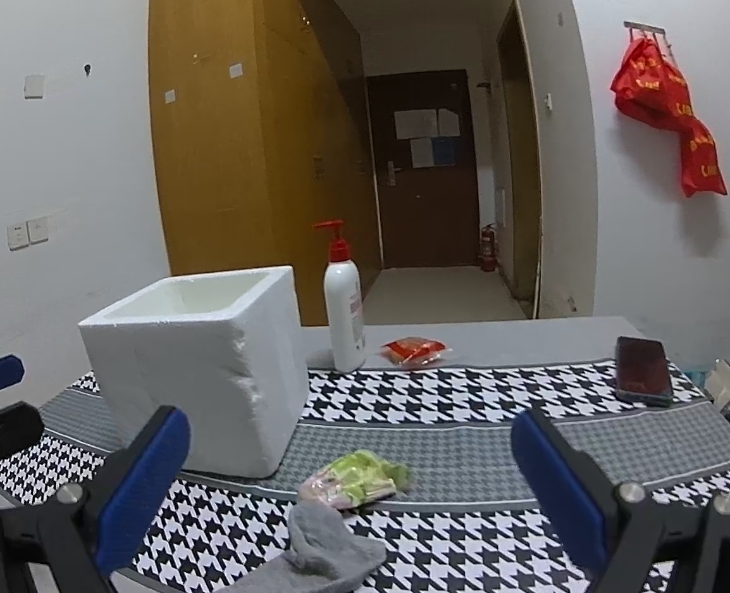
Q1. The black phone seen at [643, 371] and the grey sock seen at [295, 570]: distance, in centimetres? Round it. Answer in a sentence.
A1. Taking depth into account, the black phone seen at [643, 371] and the grey sock seen at [295, 570] are 45 cm apart.

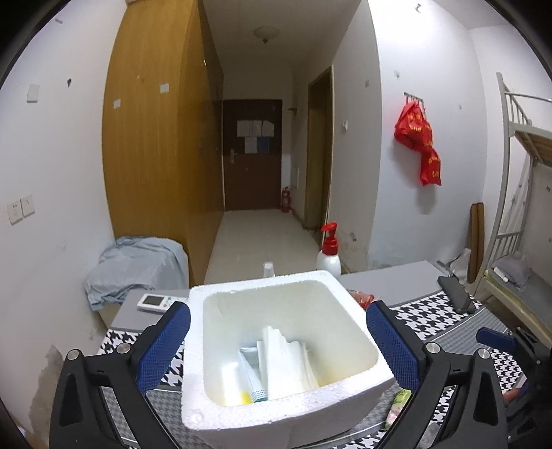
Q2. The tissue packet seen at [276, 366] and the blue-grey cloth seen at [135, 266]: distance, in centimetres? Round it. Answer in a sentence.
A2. Taking depth into account, the tissue packet seen at [276, 366] and the blue-grey cloth seen at [135, 266] are 110 cm apart.

